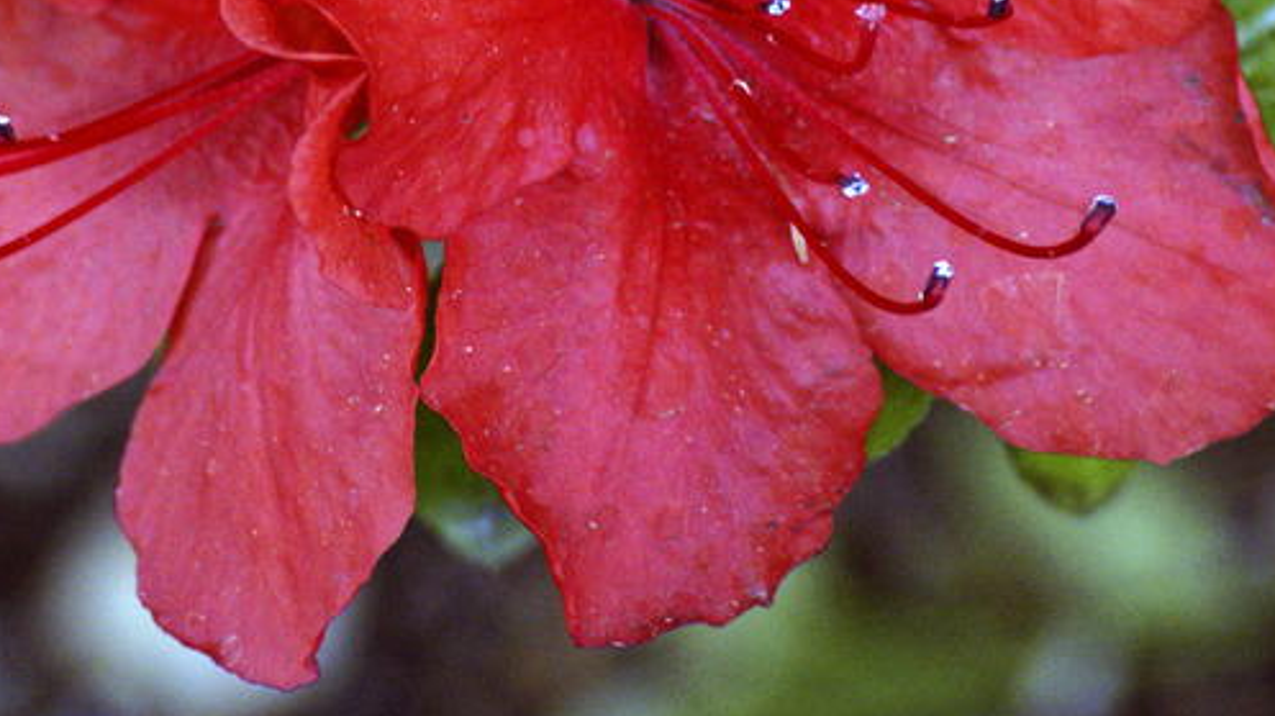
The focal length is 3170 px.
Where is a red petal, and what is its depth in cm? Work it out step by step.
Location: (280, 427)
Edges: (229, 668), (347, 93)
Size in the image = √((347 − 229)² + (668 − 93)²) = 587 px
Real size ≈ 3.3 cm
Depth = focal length × real size ÷ size in the image = 3170 × 3.3 ÷ 587 = 17.8 cm
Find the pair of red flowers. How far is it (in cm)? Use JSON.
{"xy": [501, 11], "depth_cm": 16.9}
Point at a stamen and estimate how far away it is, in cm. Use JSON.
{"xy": [52, 221], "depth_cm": 18.0}
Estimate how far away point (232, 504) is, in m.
0.178
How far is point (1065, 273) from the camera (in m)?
0.177
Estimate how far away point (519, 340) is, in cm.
17.3
